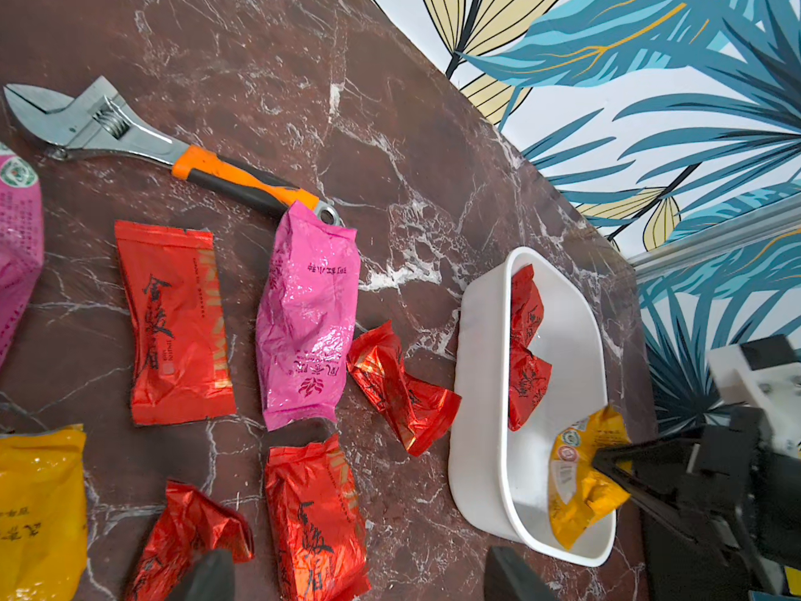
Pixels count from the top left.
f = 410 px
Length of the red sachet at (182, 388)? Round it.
11 cm
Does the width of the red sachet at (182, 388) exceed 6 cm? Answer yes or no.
No
